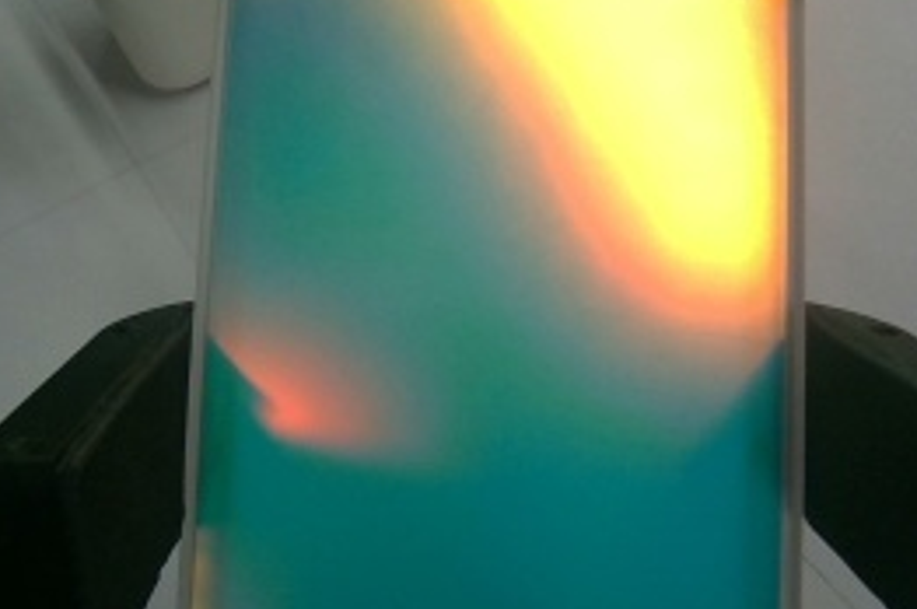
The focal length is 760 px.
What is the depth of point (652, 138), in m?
0.084
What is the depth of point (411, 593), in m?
0.080
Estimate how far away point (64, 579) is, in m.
0.062
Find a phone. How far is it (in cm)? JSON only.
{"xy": [502, 327], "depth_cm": 8.2}
